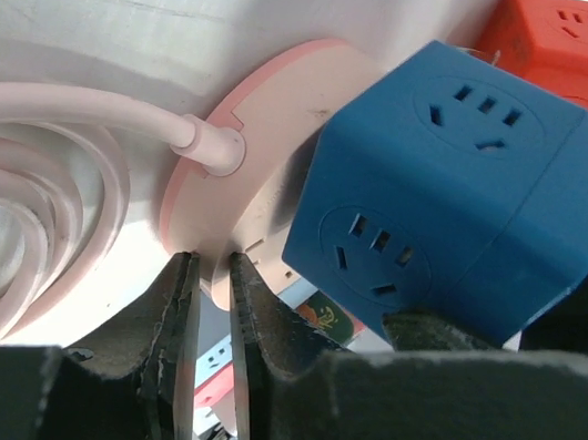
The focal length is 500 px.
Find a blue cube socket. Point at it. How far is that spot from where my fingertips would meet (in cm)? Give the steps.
Where the fingertips would meet: pixel (217, 261), depth ≈ 14.9 cm
Blue cube socket: pixel (472, 175), depth ≈ 11.0 cm
Forward = object depth − fingertip depth = 11.0 − 14.9 = -3.9 cm
Right of the fingertips ≈ 5.6 cm
Down from the fingertips ≈ -2.4 cm
Straight-line distance = √(forward² + right² + down²) = √((-3.9)² + 5.6² + (-2.4)²) = 7.2 cm
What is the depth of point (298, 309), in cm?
27.4
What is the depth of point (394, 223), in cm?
11.8
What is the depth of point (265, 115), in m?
0.138
